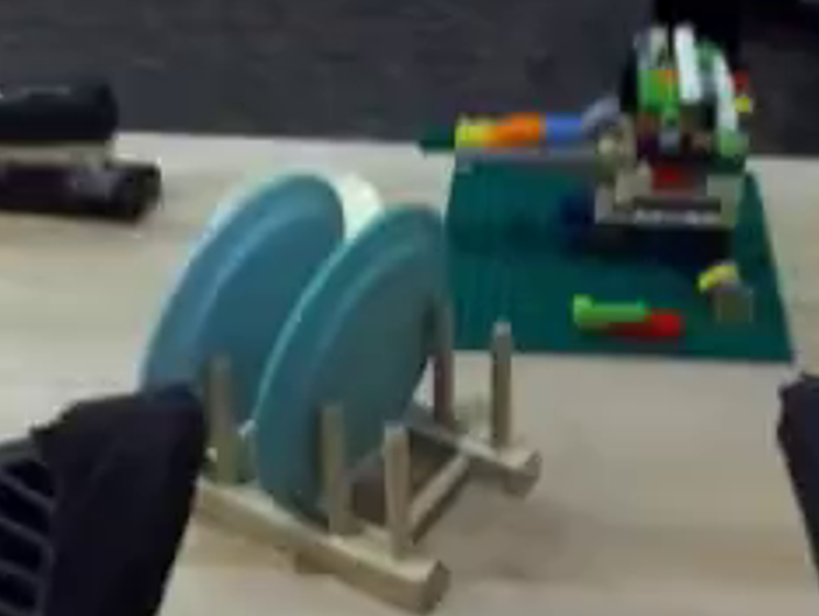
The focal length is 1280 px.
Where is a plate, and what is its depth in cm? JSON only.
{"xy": [355, 337], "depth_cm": 41.9}
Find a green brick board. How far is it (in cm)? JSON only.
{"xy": [526, 267], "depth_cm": 60.7}
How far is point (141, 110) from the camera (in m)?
2.636
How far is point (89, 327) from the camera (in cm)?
57.3
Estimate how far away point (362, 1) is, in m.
3.092
